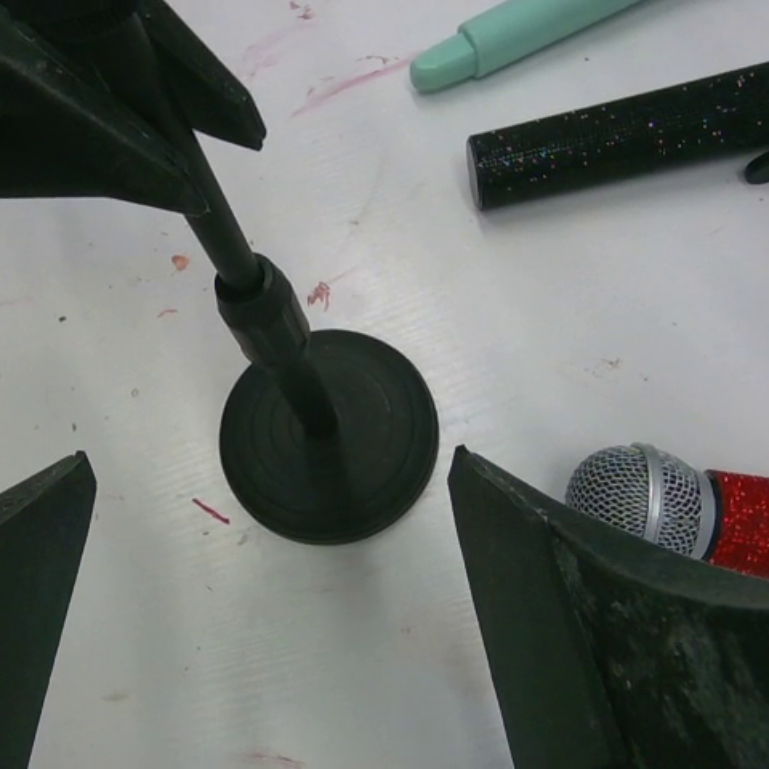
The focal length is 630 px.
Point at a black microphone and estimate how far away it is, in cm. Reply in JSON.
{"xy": [748, 108], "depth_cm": 29.8}
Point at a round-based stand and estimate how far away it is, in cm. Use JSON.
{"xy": [335, 489], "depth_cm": 30.0}
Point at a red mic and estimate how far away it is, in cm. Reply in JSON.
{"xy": [734, 521], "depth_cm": 22.9}
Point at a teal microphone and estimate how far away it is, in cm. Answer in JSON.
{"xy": [513, 31], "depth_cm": 35.9}
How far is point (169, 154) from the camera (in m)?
0.124
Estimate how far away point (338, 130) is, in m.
0.395
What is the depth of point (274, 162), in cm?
39.7
